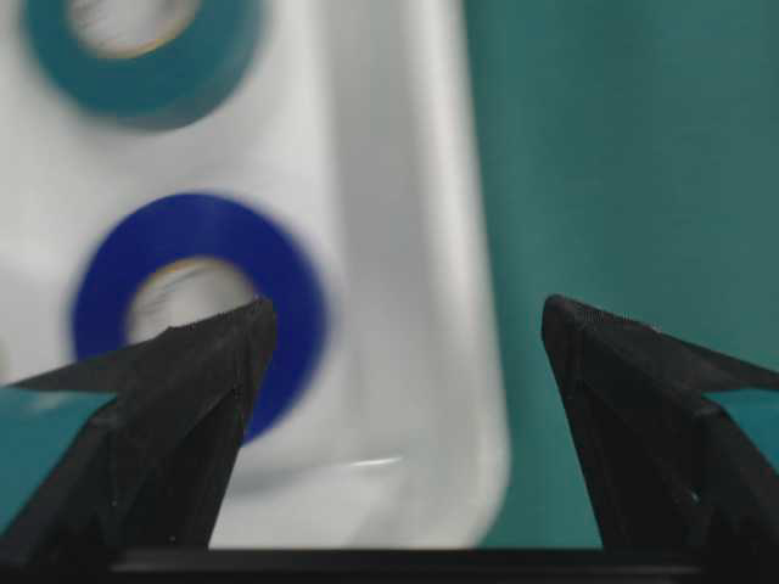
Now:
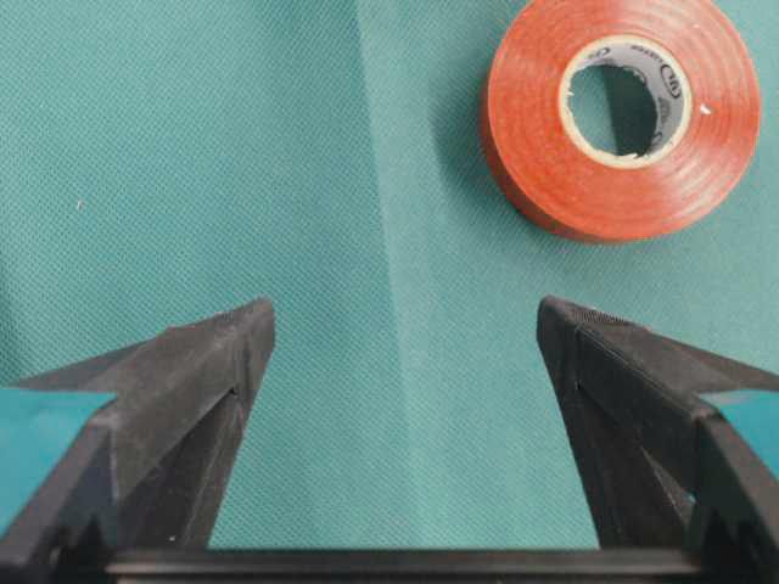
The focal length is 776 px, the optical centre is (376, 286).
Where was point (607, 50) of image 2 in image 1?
out of view
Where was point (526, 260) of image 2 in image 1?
out of view
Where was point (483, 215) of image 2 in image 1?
out of view
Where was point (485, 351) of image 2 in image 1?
out of view
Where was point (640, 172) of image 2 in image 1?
out of view
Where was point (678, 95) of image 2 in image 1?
out of view
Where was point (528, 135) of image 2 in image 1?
out of view
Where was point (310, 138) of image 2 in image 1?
out of view
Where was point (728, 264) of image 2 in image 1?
out of view
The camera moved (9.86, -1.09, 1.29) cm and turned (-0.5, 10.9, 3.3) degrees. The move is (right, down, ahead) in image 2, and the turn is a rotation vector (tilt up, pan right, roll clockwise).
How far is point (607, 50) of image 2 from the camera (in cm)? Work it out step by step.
In image 1: out of view, so can't triangulate
Estimated depth ≈ 21.2 cm
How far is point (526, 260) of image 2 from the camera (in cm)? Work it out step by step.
In image 1: out of view, so can't triangulate
Estimated depth ≈ 22.4 cm
